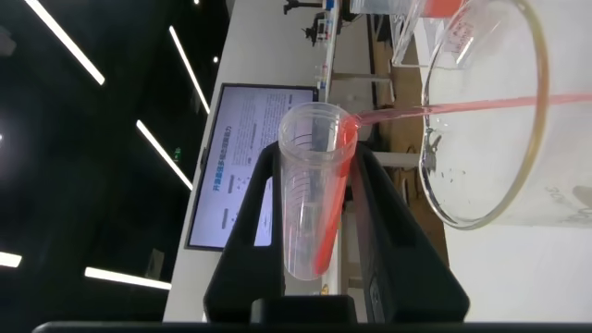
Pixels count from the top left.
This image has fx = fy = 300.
What is the distance between the camera and the spot at pixel column 179, row 292? Use m.

3.06 metres.

Which one is less deep in the scene, the spot at pixel column 53, row 98 or the spot at pixel column 414, row 100?

The spot at pixel column 414, row 100 is the nearer one.

How far is the spot at pixel column 43, row 88 from the spot at pixel column 53, row 98? Use m.

About 0.14 metres.

